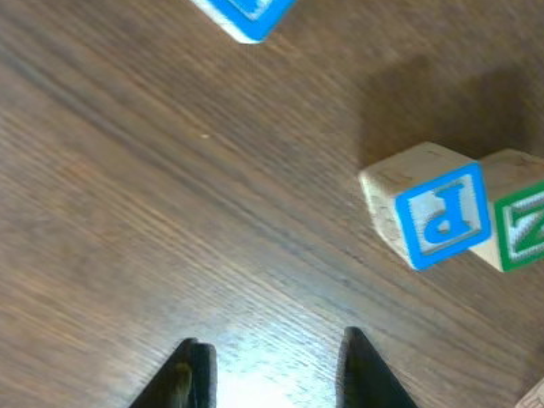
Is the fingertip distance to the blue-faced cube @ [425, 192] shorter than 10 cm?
Yes.
